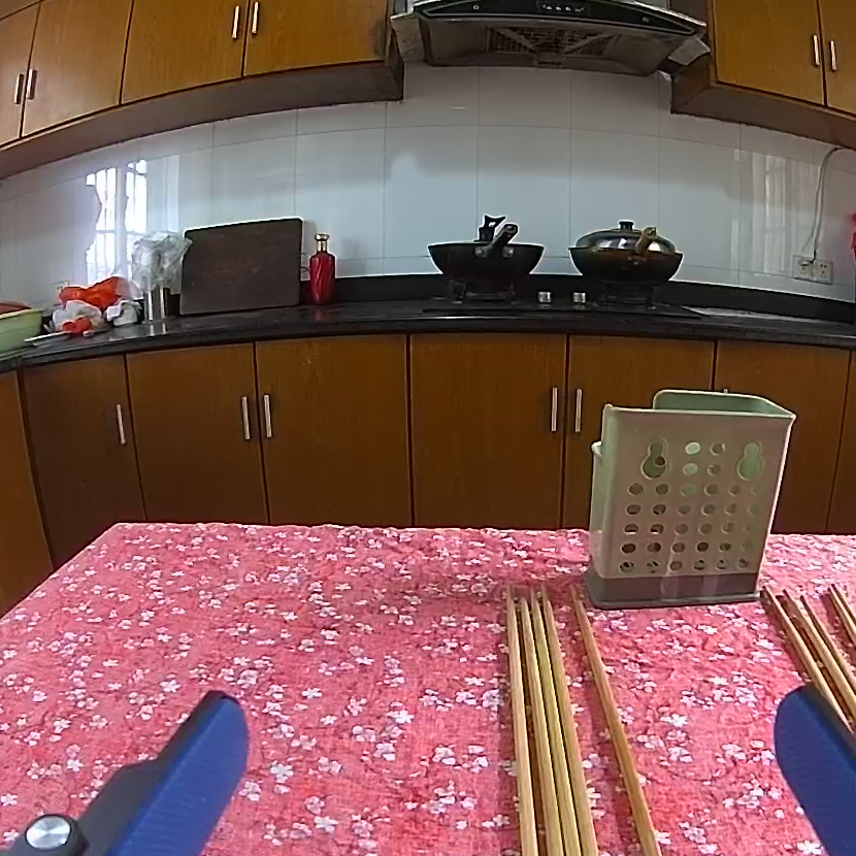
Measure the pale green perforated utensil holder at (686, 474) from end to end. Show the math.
Actual size ≈ 15.5 cm
Endpoints: (685, 603), (695, 391)
Size in pixels = √((695 − 685)² + (603 − 391)²) = 212 px
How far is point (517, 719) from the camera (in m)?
0.32
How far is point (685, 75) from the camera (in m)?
1.58
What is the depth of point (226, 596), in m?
0.43
